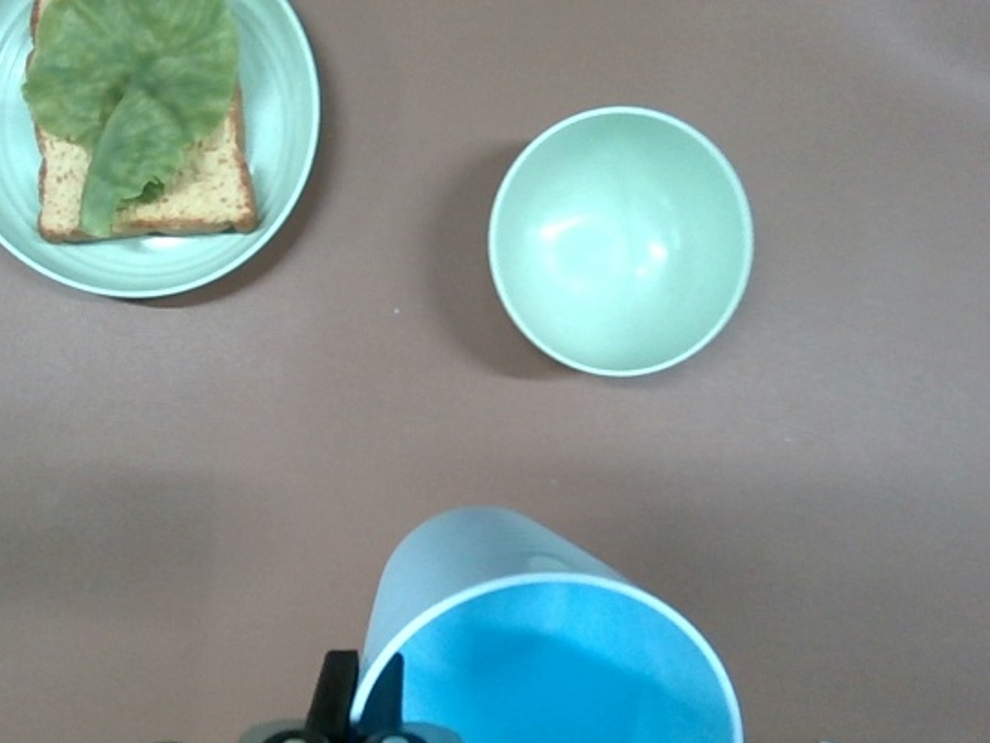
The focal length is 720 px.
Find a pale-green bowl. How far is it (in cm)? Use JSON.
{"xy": [621, 241], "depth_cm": 40.3}
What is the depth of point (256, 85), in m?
0.394
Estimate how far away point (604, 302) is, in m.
0.404
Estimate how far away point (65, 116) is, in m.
0.365
